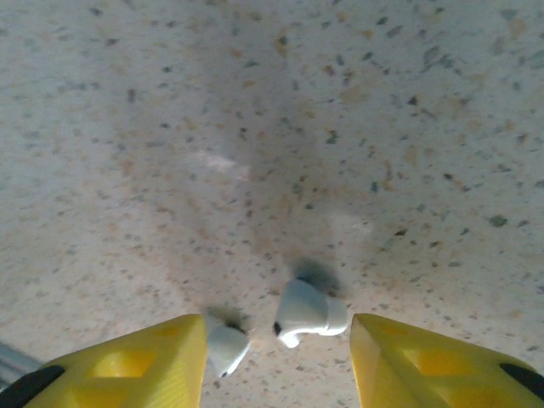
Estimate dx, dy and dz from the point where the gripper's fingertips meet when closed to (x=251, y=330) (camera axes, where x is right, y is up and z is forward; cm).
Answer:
(-1.0, -1.3, 3.7)

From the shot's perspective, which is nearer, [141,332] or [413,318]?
[141,332]

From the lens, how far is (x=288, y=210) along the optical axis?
98mm

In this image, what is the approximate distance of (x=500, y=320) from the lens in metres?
0.095

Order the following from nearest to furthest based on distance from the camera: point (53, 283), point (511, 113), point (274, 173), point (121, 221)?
1. point (511, 113)
2. point (274, 173)
3. point (121, 221)
4. point (53, 283)

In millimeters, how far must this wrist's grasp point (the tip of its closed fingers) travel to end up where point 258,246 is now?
28

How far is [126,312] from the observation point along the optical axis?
15.1cm

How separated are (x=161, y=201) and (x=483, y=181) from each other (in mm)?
94

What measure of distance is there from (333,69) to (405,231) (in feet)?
0.153

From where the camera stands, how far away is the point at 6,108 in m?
0.113

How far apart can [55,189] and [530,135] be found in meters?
0.149

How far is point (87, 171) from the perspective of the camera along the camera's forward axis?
4.55 inches

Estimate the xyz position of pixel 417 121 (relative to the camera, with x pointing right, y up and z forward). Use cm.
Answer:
(3.3, 2.0, 7.6)

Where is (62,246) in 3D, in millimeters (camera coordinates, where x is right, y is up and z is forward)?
(-90, -17, 141)

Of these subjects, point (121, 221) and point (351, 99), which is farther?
point (121, 221)

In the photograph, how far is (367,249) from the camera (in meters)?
0.097

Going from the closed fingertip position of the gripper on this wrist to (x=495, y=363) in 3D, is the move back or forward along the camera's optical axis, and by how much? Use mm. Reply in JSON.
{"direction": "back", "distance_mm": 31}

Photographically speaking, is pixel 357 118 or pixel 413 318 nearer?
pixel 357 118

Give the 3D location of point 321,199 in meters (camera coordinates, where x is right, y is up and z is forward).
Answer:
(0.014, 0.002, 0.093)

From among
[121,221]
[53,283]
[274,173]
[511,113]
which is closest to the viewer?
[511,113]

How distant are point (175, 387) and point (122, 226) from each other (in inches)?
2.88

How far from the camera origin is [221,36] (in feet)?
0.264

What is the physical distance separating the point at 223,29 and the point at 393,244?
7.2 cm

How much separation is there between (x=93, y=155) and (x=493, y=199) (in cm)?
11.9

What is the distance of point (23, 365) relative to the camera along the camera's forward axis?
21.7 cm

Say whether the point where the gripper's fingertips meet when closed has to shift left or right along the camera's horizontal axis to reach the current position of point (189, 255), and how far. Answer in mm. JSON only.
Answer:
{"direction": "left", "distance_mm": 32}

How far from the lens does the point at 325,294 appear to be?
0.107 m
